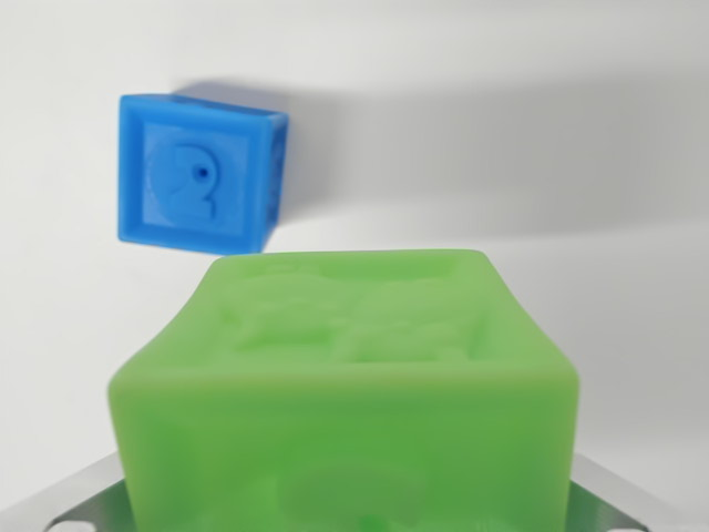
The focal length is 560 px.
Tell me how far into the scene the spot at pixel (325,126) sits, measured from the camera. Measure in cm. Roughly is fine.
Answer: About 25 centimeters.
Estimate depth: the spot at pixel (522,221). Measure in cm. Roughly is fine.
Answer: About 26 centimeters.
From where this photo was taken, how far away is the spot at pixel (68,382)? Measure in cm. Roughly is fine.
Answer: About 29 centimeters.
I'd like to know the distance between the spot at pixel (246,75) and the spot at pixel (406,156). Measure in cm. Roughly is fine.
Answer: About 8 centimeters.
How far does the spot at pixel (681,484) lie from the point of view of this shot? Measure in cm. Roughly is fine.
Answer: About 30 centimeters.
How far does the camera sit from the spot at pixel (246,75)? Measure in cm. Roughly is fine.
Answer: About 24 centimeters.
